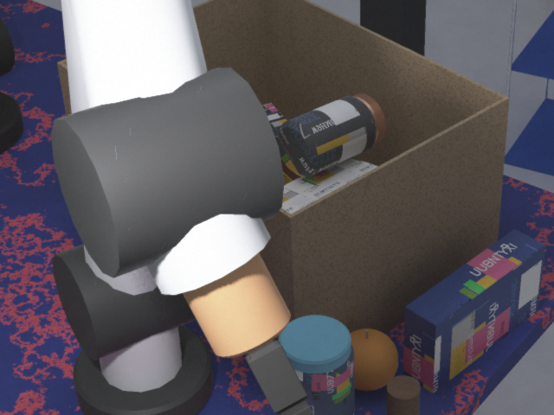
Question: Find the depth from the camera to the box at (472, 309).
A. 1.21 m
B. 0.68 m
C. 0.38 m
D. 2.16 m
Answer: A

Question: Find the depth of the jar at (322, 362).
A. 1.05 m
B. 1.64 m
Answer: A

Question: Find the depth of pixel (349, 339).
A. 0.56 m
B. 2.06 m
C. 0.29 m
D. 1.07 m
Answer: D

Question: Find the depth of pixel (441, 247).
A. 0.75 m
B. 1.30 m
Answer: B

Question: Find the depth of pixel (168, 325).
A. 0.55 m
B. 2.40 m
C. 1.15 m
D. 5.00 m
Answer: C

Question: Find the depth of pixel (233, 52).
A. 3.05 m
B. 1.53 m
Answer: B

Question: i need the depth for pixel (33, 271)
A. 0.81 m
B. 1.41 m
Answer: B

